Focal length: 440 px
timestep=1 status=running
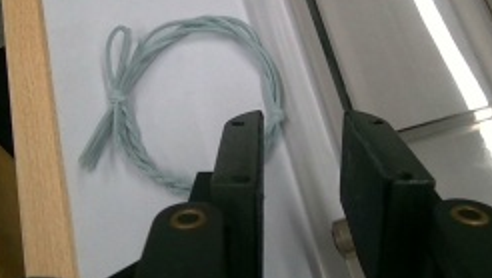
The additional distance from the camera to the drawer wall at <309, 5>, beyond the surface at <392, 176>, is 50 mm.
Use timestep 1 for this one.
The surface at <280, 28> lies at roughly 150 mm from the camera.
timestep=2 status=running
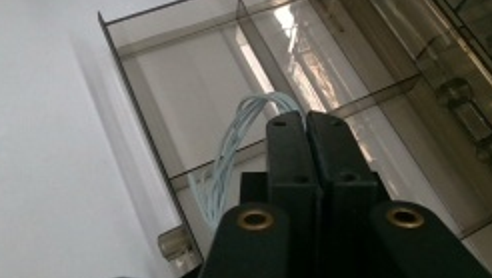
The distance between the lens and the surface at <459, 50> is 158 mm.
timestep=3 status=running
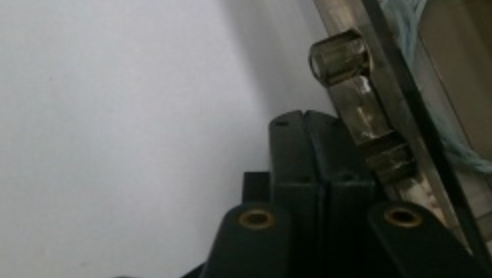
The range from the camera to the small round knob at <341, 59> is 84 mm.
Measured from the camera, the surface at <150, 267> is 110 mm away.
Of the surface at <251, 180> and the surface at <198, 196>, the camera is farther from the surface at <198, 196>.
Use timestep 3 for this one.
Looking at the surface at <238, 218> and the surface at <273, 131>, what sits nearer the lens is the surface at <238, 218>.
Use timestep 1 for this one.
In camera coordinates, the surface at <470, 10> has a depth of 148 mm.
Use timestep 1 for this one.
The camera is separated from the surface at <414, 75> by 143 mm.
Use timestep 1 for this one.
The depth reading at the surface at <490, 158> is 135 mm.
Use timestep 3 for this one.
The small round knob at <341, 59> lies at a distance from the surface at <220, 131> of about 42 mm.
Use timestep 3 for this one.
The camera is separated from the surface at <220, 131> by 115 mm.
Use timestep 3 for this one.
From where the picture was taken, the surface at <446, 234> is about 61 mm away.
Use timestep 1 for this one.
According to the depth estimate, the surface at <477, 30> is 146 mm from the camera.
